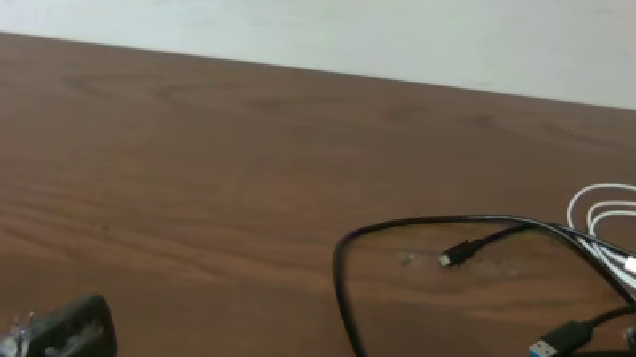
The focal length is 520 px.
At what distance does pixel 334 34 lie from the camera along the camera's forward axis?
1.905ft

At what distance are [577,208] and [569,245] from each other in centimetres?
5.3

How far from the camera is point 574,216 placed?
15.84 inches

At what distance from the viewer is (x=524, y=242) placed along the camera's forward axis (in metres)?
0.374

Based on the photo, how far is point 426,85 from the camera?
59.1 cm

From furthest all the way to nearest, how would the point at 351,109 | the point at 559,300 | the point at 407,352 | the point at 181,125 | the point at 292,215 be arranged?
the point at 351,109 > the point at 181,125 > the point at 292,215 > the point at 559,300 > the point at 407,352

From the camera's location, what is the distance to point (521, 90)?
582mm

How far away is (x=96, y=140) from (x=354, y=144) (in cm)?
22.2

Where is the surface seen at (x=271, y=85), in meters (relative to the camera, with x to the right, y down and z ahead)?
(-0.049, -0.101, 0.566)

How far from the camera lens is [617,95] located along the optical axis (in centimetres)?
56.8

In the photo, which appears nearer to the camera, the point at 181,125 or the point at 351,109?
the point at 181,125

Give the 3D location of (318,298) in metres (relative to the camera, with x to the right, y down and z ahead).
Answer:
(0.001, 0.074, 0.324)

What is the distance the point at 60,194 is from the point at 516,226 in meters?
0.341

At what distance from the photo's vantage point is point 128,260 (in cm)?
34.4

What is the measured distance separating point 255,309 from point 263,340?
0.075 feet

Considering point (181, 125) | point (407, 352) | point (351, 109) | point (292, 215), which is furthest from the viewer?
point (351, 109)

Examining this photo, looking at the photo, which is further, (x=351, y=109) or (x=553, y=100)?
(x=553, y=100)

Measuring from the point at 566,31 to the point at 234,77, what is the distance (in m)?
0.366

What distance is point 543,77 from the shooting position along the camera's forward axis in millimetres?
569

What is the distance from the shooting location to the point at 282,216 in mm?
387

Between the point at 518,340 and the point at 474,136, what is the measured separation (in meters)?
0.244

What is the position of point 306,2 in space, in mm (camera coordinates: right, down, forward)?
(-12, -193, 566)

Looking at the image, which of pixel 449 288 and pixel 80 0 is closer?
pixel 449 288
